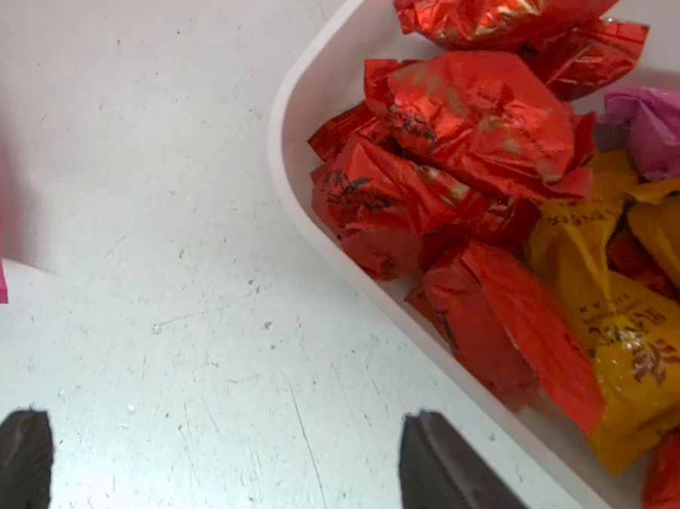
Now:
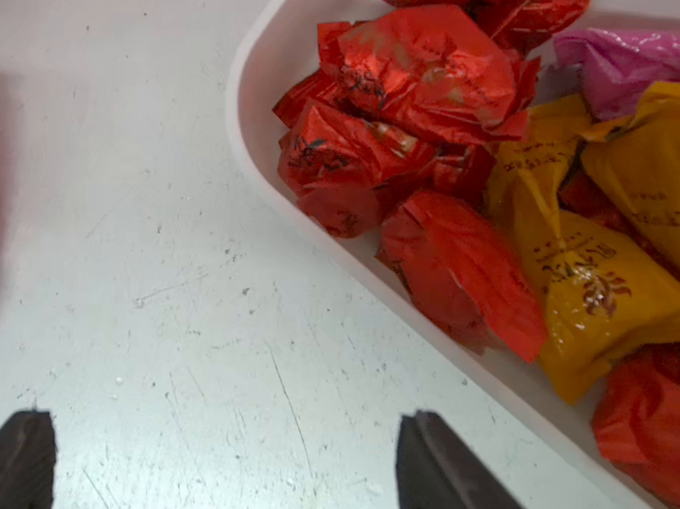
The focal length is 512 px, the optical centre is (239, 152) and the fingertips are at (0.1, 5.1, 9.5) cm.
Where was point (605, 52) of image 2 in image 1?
[658, 112]
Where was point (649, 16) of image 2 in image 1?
out of view
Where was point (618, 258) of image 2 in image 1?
[668, 325]
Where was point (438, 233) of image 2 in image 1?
[494, 290]
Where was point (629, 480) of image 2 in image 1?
out of view
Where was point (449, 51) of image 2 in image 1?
[506, 100]
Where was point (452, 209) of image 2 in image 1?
[503, 263]
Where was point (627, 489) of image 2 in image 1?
out of view
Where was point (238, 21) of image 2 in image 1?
[276, 48]
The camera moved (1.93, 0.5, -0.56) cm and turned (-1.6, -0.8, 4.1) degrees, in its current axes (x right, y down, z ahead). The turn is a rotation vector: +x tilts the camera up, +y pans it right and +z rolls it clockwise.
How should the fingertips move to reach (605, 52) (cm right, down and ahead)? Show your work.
Same point in image 1: (658, 112)
Lens distortion: small
Corrected for the turn = (658, 112) rotated by (1.6, 0.8, -4.1) degrees = (667, 66)
Parallax in x = 667 - 605 = 62 px
Pixels from centre = 667 - 239 = 428 px
Depth = (focal length * move right - pixels from centre * move ahead) / parallax = (512 * 1.93 - 428 * (-0.56)) / 62 = (988.16 - (-239.68)) / 62 = 1227.84 / 62 = 19.8 cm
Right of the camera ≈ 14.2 cm
Down from the camera ≈ -3.6 cm
From the fingertips = (right, down, depth) - fingertips = (14.2, -3.6, 19.8) - (0.1, 5.1, 9.5) = (14.1, -8.7, 10.3) cm
If I closed now, would that point be between the fingertips? no
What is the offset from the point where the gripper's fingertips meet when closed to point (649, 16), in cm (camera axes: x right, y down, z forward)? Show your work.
Same point in image 1: out of view, so can't triangulate
Depth by eye ≈ 21.2 cm
Right of the camera ≈ 17.0 cm
Down from the camera ≈ -5.3 cm
From the fingertips = (right, down, depth) - fingertips = (17.0, -5.3, 21.2) - (0.1, 5.1, 9.5) = (16.9, -10.4, 11.7) cm
If I closed now, would that point be between the fingertips? no
